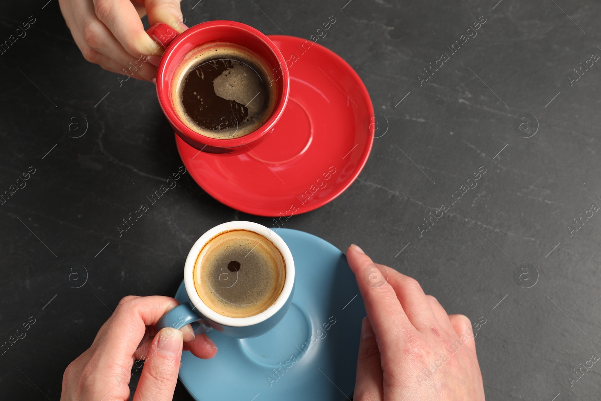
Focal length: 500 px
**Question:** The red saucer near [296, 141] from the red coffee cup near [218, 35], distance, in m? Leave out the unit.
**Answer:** 0.089

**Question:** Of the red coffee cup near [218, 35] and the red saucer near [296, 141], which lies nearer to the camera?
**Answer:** red coffee cup

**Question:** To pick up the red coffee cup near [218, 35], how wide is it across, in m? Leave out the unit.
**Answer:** 0.067

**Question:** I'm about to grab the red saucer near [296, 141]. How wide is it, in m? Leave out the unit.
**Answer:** 0.119

